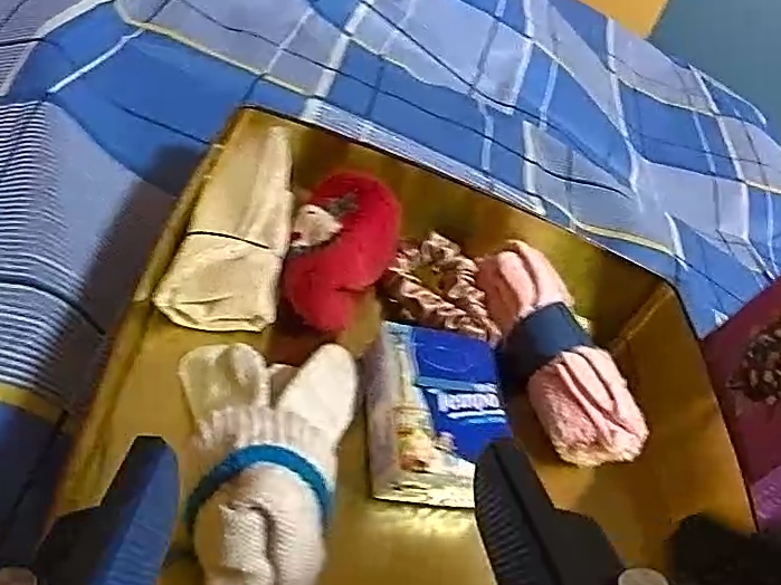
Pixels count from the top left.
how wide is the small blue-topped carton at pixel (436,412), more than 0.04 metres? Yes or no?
Yes
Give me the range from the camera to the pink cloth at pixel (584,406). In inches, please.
11.3 inches
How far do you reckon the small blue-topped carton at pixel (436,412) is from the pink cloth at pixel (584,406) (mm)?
79 millimetres
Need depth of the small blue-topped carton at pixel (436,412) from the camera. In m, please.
0.259 metres
